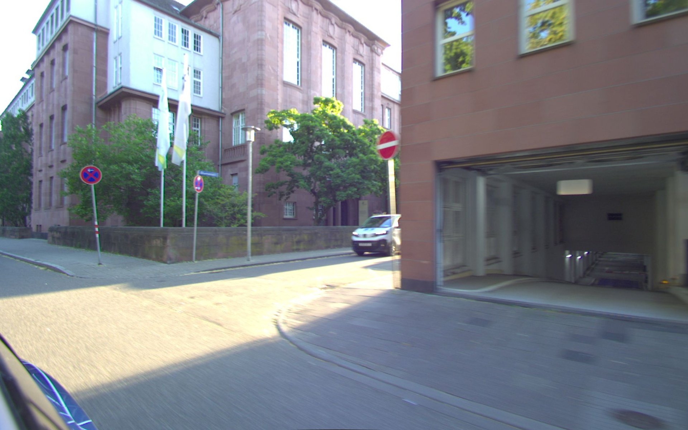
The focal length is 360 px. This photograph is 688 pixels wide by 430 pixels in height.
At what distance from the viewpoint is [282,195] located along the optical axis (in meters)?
23.5

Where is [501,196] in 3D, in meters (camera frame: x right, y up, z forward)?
(5.31, 0.55, 11.67)

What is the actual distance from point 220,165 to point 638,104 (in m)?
25.9

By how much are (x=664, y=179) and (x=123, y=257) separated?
793 inches

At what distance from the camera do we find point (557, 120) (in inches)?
217

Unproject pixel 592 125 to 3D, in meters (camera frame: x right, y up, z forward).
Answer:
(3.68, 1.24, 5.19)

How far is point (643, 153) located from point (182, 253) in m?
13.0

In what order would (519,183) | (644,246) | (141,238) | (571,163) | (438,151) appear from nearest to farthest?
(438,151)
(571,163)
(519,183)
(141,238)
(644,246)

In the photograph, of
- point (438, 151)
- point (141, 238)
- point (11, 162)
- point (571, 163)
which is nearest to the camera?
point (438, 151)

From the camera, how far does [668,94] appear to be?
15.5 feet

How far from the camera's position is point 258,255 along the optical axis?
1522 centimetres

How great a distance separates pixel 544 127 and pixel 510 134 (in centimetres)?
50

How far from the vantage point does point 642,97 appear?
16.0 feet

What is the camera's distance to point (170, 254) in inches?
484

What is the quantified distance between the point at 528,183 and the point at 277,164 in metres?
12.6

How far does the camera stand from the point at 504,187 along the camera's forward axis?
11656mm

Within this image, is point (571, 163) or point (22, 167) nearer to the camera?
point (571, 163)

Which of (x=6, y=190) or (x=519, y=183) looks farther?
(x=6, y=190)

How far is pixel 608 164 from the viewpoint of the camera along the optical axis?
30.3 feet

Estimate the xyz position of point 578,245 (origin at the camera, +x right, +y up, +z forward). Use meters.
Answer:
(15.37, -2.01, 22.90)

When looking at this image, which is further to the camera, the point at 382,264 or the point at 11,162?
the point at 11,162

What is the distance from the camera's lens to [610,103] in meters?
5.09

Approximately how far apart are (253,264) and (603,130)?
423 inches
